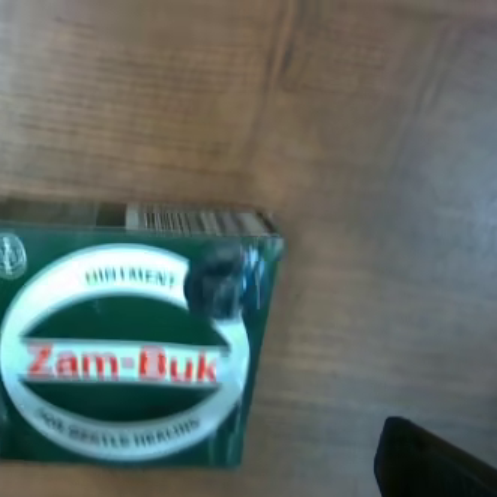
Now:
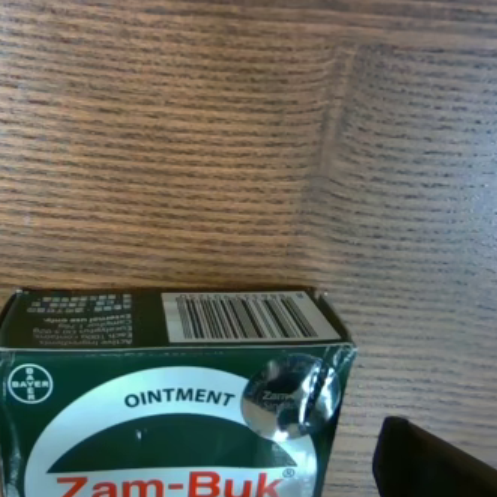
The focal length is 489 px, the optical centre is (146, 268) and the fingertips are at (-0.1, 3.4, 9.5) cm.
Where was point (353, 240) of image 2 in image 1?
[296, 171]
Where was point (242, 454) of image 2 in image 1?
[184, 333]
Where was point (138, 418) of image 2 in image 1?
[96, 293]
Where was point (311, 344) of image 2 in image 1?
[245, 237]
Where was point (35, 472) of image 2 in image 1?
[7, 335]
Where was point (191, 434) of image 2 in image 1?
[141, 311]
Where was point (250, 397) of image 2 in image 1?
[191, 279]
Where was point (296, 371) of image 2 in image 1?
[231, 256]
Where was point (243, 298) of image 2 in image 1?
[197, 209]
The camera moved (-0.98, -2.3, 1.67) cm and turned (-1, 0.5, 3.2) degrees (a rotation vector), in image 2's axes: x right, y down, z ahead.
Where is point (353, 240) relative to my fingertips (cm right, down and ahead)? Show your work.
Match in image 1: (296, 171)
Lens distortion: small
Without the rotation = (296, 171) rotated by (1, -0.5, -3.2) degrees = (286, 154)
Parallax in y = 154 − 240 = -86 px
Pixels from centre = 154 − 268 = -114 px
Depth = (focal length × move down − pixels from centre × move ahead) ÷ parallax = (489 × (-2.3) − (-114) × 1.67) ÷ (-86) = (-1124.7 − (-190.38)) ÷ (-86) = -934.32 ÷ (-86) = 10.9 cm
Right of the camera = (x − centre x) × depth ÷ focal length = (353 − 146) × 10.9 ÷ 489 = 4.6 cm
Down from the camera = (y − centre y) × depth ÷ focal length = (240 − 268) × 10.9 ÷ 489 = -0.6 cm
From the fingertips = (right, down, depth) − fingertips = (4.6, -0.6, 10.9) − (-0.1, 3.4, 9.5) = (4.7, -4.0, 1.4) cm
Between the fingers? no
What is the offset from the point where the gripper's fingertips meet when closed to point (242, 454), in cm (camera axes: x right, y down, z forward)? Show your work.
Match in image 1: (184, 333)
Lens distortion: small
Without the rotation = (184, 333) rotated by (1, -0.5, -3.2) degrees = (183, 322)
Parallax in y = 322 − 454 = -132 px
Pixels from centre = 322 − 268 = 54 px
Depth = (focal length × move down − pixels from centre × move ahead) ÷ parallax = (489 × (-2.3) − 54 × 1.67) ÷ (-132) = (-1124.7 − 90.18) ÷ (-132) = -1214.88 ÷ (-132) = 9.2 cm
Right of the camera = (x − centre x) × depth ÷ focal length = (242 − 146) × 9.2 ÷ 489 = 1.8 cm
Down from the camera = (y − centre y) × depth ÷ focal length = (454 − 268) × 9.2 ÷ 489 = 3.5 cm
From the fingertips = (right, down, depth) − fingertips = (1.8, 3.5, 9.2) − (-0.1, 3.4, 9.5) = (1.9, 0.1, -0.3) cm
Between the fingers? yes
